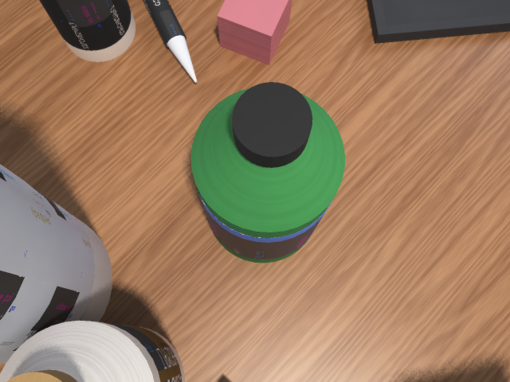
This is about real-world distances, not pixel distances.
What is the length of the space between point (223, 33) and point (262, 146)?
17.5cm

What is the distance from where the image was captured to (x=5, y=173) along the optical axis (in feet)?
0.68

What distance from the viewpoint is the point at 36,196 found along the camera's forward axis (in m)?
0.23

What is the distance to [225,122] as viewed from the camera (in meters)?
0.23

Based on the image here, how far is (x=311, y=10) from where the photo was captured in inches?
14.87

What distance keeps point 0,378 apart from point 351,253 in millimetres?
202

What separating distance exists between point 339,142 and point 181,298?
144mm

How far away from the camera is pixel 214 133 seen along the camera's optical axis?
23.2 centimetres

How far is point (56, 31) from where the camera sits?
0.37 m

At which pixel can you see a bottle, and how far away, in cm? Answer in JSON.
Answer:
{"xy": [266, 170], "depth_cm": 21.6}

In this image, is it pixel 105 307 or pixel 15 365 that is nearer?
pixel 15 365

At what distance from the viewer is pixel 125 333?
0.23 meters

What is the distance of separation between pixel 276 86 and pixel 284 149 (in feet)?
0.08

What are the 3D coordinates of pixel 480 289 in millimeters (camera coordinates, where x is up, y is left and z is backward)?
(-59, -136, -329)

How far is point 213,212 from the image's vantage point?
0.800 ft

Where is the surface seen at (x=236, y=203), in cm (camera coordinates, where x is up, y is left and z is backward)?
(-0.5, 0.8, -22.9)

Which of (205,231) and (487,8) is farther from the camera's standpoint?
(487,8)

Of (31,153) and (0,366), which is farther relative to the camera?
(31,153)
